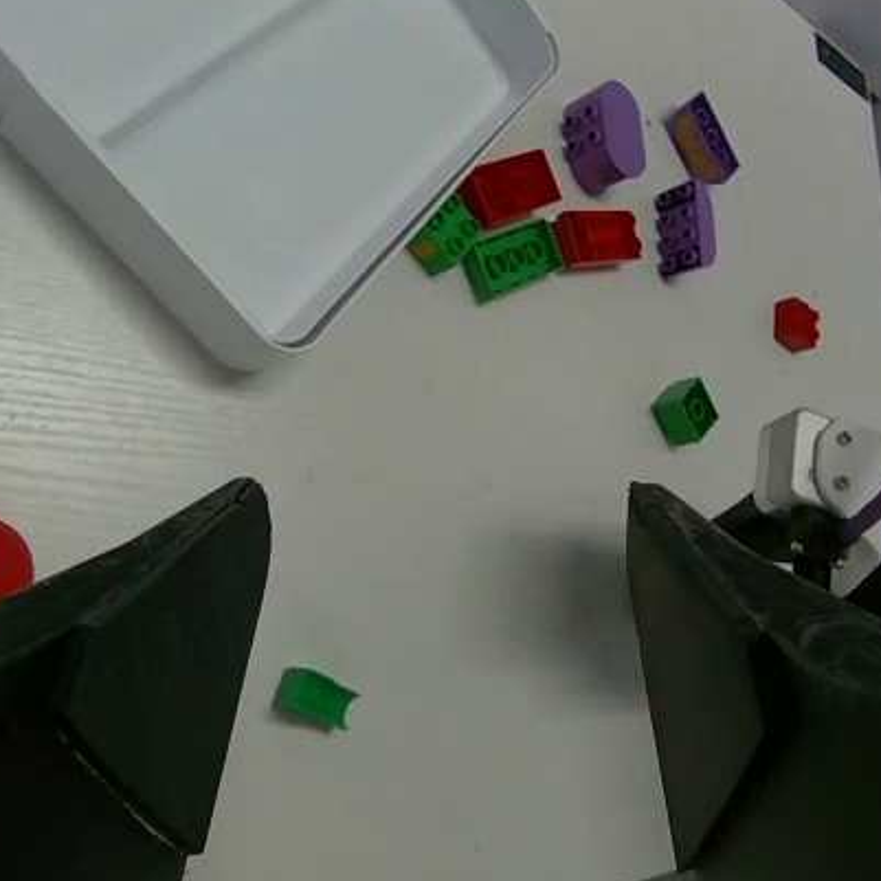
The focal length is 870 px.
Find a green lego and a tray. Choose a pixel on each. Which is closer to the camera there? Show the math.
Green lego: pixel (684, 411), depth ≈ 53.8 cm
Tray: pixel (255, 67), depth ≈ 39.2 cm
Comparison: 39.2 < 53.8
Closer to the camera: tray
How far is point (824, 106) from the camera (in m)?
0.814
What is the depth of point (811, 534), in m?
0.350
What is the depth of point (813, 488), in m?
0.341
